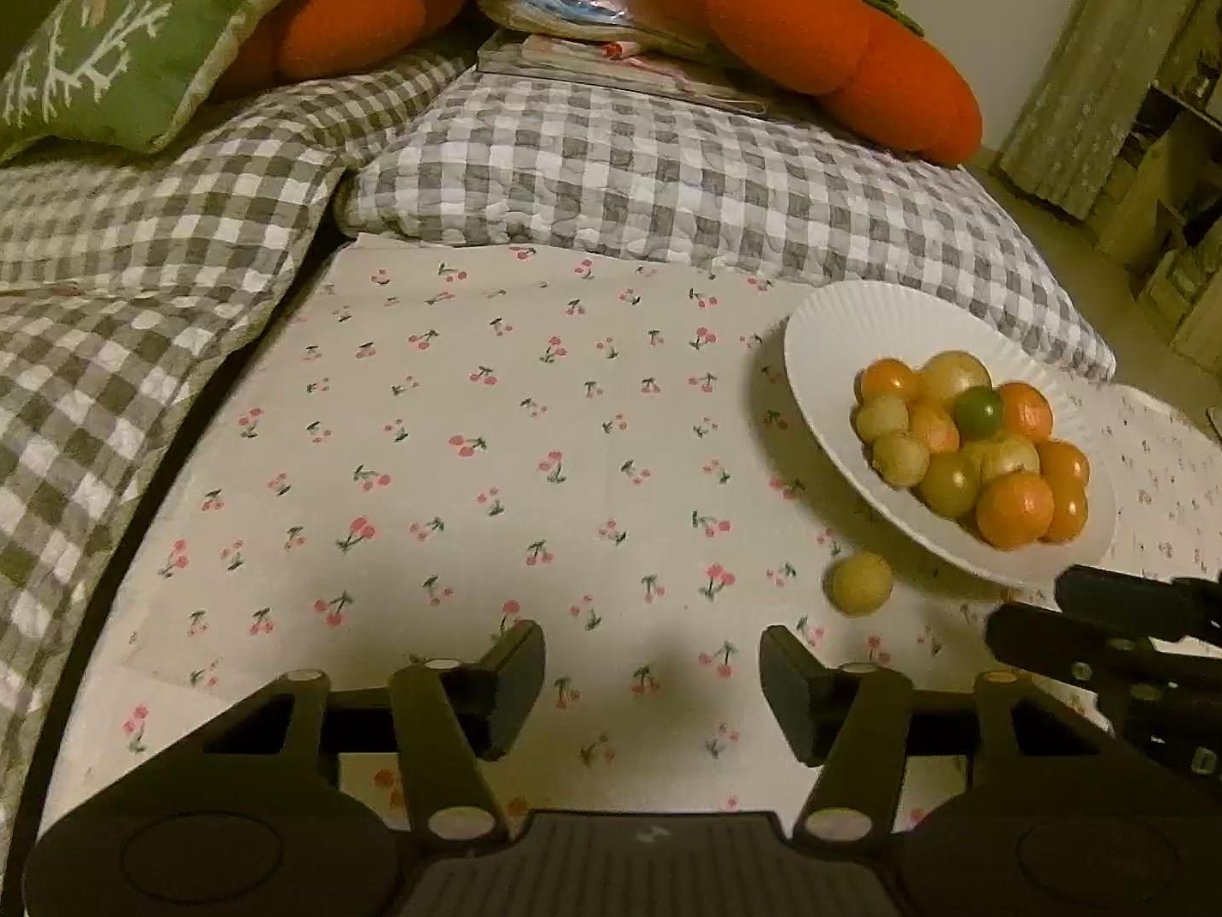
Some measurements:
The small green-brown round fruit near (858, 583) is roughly 3 cm across.
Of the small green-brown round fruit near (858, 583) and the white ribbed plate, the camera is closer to the small green-brown round fruit.
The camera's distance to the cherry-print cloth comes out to 29 cm.
